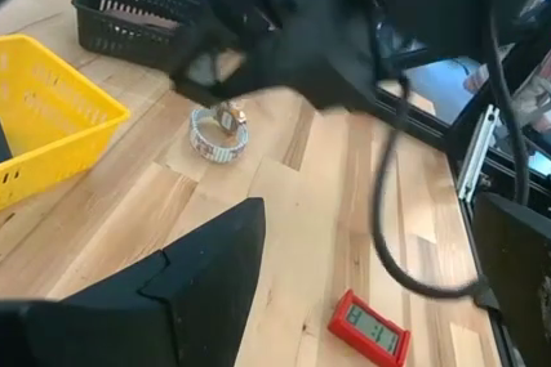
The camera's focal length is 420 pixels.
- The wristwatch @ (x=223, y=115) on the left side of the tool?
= Yes
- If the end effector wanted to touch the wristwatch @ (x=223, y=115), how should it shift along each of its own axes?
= 5.1 inches to the left, 2.7 inches down, 12.6 inches forward
